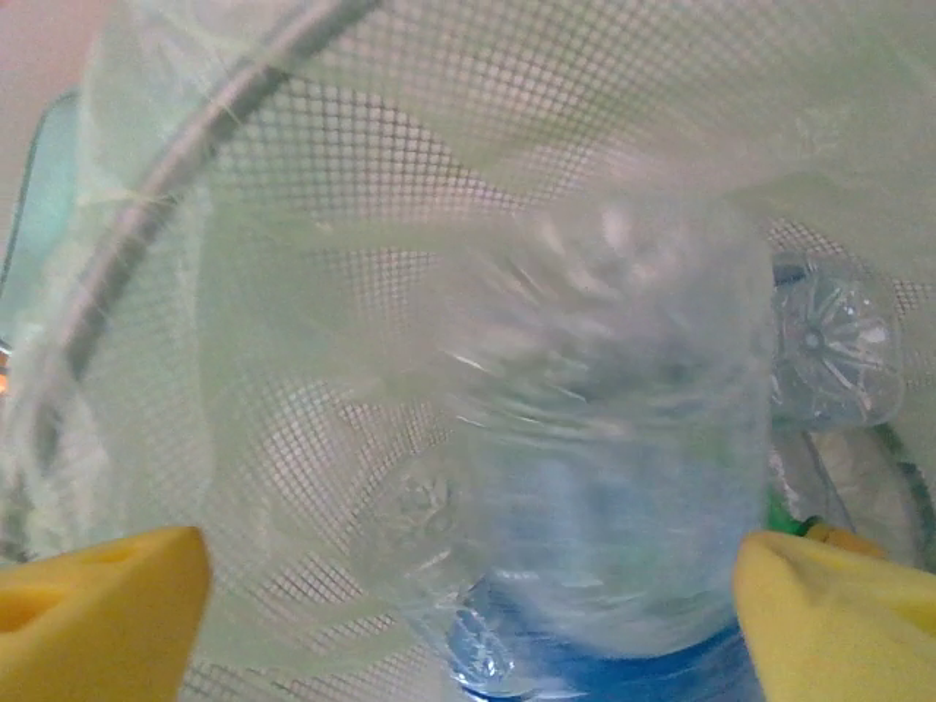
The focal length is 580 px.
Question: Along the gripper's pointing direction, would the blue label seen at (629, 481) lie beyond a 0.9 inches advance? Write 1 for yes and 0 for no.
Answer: 1

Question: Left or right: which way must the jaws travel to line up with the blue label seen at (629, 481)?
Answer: right

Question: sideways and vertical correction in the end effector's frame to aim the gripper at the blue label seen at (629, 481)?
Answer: right: 1.6 inches / down: 0.9 inches

